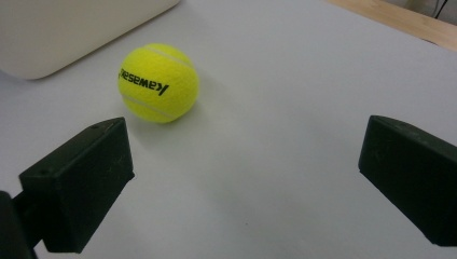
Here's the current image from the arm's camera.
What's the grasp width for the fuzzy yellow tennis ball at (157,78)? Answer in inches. 2.4
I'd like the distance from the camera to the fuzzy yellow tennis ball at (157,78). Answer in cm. 17.5
